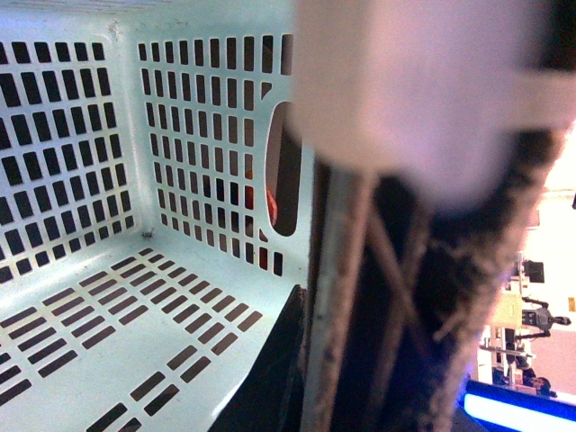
Query: From the camera, how far is the point at 176,202, in centimetres?
Result: Around 33.8 cm
Query: Tell me which of the point at 62,117 and the point at 135,202 is more distant from the lens.
Result: The point at 135,202
Query: camera-to-point at 85,238 minus camera-to-point at 64,107, in centimetres?
Result: Around 4.8 cm
Query: distance from camera to the point at 37,252, in centimetres?
Result: Around 29.1 cm
Query: Depth of the point at 268,286 from the viewer, in centimetres?
Result: Around 30.6 cm
